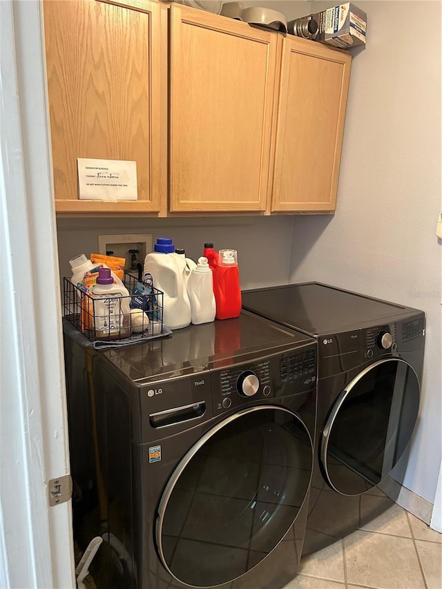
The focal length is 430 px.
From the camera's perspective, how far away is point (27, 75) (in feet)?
2.03

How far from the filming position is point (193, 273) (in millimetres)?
1504

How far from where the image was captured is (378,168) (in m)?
1.88

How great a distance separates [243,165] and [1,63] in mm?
1170

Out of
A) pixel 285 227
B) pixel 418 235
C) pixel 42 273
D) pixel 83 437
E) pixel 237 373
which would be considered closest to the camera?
pixel 42 273

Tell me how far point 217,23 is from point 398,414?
162 cm

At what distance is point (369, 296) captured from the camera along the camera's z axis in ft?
6.54

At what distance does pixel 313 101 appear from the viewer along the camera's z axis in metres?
1.81

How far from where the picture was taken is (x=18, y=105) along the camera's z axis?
61 centimetres

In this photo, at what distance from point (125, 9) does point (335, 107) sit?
0.99 metres

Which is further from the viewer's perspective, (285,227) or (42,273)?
(285,227)

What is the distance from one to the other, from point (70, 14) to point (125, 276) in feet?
2.95

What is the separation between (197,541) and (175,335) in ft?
2.00

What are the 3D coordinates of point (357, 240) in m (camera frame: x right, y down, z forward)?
(0.63, -0.25, 2.02)

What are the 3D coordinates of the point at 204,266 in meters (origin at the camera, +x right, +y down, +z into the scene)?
(-0.06, -0.10, 1.51)

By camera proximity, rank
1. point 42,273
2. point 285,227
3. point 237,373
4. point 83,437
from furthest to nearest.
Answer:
point 285,227 → point 83,437 → point 237,373 → point 42,273

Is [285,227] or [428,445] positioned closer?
[428,445]

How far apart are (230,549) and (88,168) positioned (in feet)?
4.10

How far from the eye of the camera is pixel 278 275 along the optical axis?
2352 millimetres

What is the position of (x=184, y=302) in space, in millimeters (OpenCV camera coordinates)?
(-123, 28, 1467)

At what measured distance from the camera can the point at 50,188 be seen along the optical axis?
2.20 ft

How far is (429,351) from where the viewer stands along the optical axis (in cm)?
180
